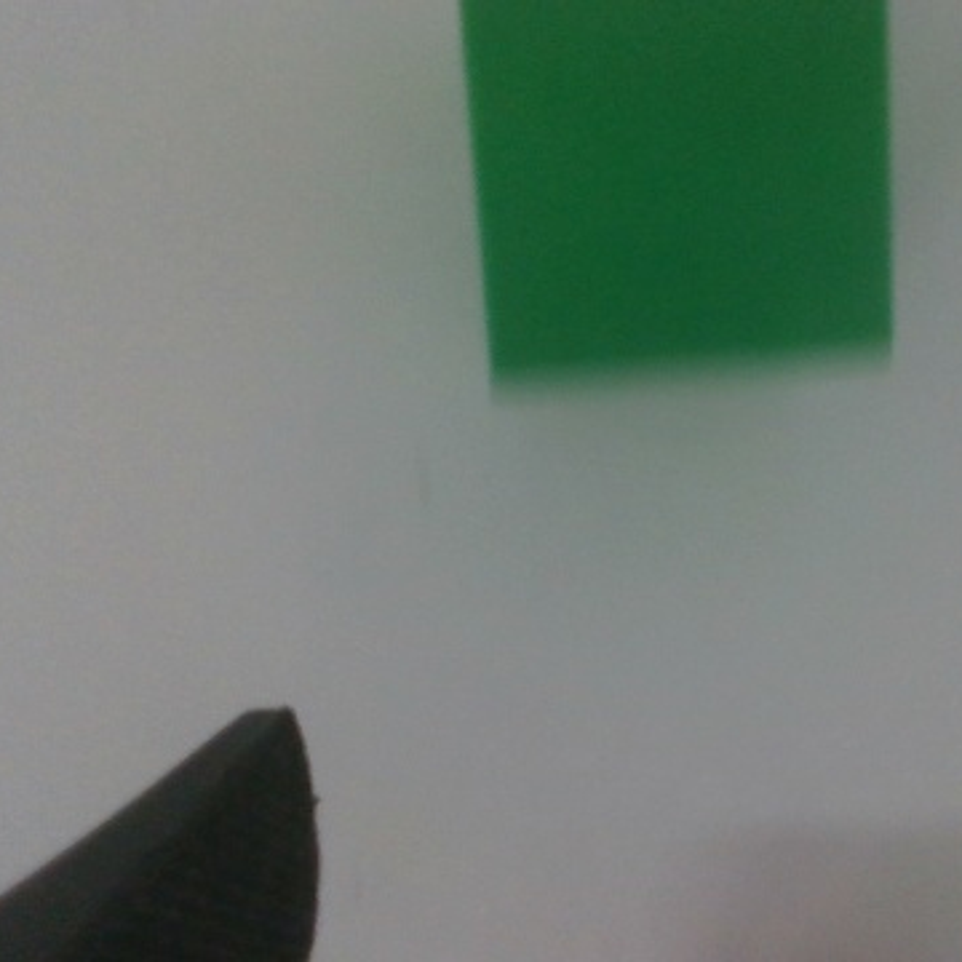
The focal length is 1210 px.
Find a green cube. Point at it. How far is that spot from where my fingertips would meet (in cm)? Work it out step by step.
Where the fingertips would meet: pixel (694, 796), depth ≈ 11.9 cm
Green cube: pixel (674, 116), depth ≈ 15.3 cm
Ahead = object depth − fingertip depth = 15.3 − 11.9 = 3.4 cm
Right of the fingertips ≈ -0.1 cm
Down from the fingertips ≈ -7.7 cm
Distance = √(ahead² + right² + down²) = √(3.4² + (-0.1)² + (-7.7)²) = 8.4 cm
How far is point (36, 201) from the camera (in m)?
0.184
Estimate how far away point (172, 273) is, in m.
0.188
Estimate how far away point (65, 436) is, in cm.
19.0
